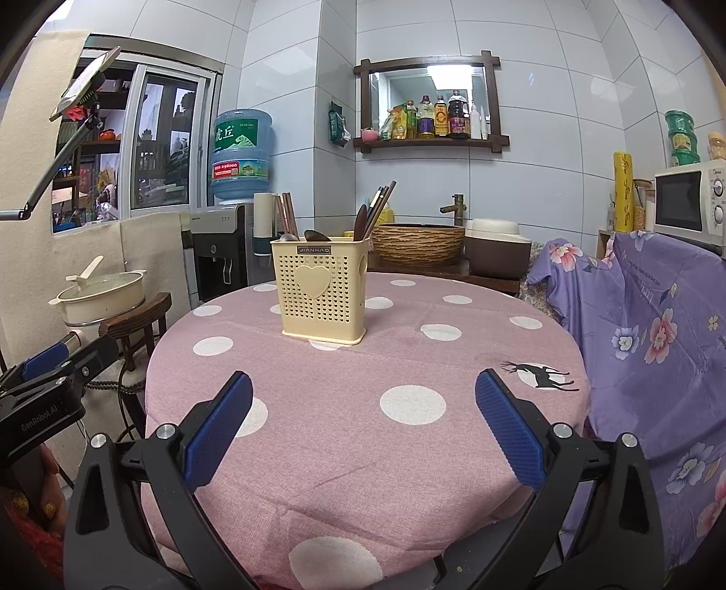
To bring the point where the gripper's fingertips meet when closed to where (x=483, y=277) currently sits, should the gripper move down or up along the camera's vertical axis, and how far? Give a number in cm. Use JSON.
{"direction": "up", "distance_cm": 8.8}

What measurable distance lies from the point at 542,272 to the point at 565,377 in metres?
0.563

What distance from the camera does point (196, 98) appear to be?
90.2cm

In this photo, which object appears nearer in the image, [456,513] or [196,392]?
[456,513]

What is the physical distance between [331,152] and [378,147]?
27.9 cm

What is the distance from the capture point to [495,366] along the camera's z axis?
0.345 meters

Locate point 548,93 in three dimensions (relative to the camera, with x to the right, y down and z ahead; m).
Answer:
(0.918, -0.991, 0.883)

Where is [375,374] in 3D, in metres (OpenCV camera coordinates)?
(0.015, 0.102, 0.340)

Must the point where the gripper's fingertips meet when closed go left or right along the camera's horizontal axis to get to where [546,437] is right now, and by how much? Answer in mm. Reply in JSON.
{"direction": "right", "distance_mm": 54}

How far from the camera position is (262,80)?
102.5cm

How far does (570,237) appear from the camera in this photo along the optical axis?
1062mm

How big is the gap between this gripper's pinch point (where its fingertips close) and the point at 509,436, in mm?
73

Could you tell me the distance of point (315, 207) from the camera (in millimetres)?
1112

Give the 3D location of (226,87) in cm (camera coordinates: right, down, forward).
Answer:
(-70.8, -106.0, 101.4)

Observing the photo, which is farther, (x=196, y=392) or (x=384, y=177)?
(x=384, y=177)

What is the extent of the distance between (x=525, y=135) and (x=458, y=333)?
1172mm

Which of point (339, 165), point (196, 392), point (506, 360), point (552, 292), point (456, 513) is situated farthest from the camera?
point (339, 165)

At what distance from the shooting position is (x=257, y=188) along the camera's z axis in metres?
1.038

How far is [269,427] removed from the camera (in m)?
0.240

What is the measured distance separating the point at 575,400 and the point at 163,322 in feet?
2.856

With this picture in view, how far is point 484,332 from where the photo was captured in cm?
45.3

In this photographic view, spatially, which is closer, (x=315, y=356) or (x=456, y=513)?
(x=456, y=513)

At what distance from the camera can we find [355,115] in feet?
4.273

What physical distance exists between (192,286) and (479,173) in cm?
144.2

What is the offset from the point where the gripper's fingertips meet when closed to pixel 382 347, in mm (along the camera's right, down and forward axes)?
(27, 44, 281)

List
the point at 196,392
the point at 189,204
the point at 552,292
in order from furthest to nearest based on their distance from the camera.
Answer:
the point at 189,204, the point at 552,292, the point at 196,392

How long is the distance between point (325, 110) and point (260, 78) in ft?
1.460
